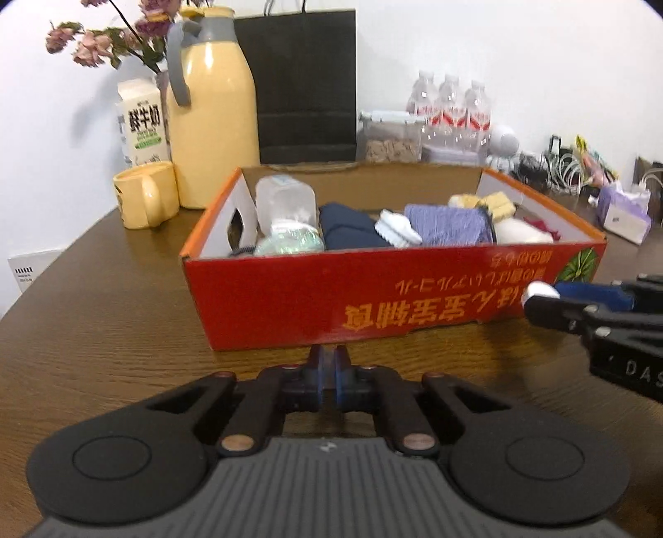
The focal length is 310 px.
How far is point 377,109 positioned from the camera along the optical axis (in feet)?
1.942

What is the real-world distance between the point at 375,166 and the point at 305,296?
248 mm

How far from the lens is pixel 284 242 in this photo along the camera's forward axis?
0.652 ft

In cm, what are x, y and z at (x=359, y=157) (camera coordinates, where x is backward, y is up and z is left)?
(-57.4, 23.4, -5.9)

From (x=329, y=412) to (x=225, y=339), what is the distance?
0.079 metres

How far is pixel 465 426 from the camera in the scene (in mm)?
61

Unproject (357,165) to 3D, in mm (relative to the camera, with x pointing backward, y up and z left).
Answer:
(-355, 134, -33)

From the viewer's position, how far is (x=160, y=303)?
0.236 meters

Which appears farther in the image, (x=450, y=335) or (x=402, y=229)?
(x=402, y=229)

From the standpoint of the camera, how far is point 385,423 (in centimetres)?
7.1

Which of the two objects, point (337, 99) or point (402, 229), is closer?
point (402, 229)

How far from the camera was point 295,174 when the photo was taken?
1.156 feet

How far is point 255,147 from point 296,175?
0.135 metres

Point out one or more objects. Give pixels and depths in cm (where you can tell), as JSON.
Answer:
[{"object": "purple cloth", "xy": [448, 224], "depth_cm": 22.7}, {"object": "yellow mug", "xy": [145, 195], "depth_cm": 32.6}, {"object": "navy cloth", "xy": [348, 228], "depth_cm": 24.2}, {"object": "red cardboard box", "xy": [290, 298], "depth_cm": 17.0}, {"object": "milk carton", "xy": [141, 124], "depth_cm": 41.1}, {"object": "clear plastic container", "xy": [284, 203]}]

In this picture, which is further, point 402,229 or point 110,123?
point 110,123

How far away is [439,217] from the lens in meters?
0.239

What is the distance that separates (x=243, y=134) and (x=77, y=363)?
0.363 metres

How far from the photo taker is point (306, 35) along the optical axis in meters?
0.413
